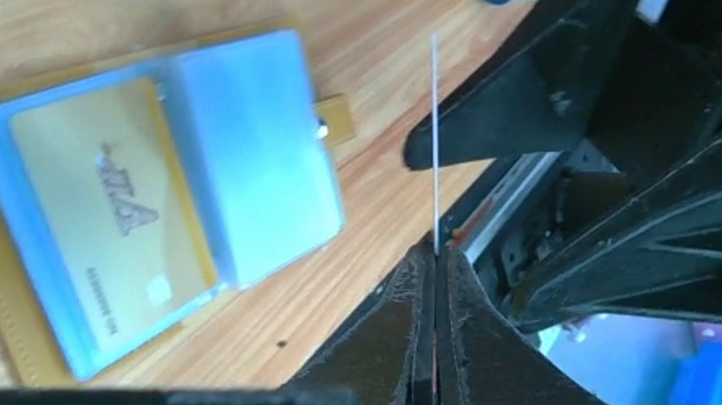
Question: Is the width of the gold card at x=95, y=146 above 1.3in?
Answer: yes

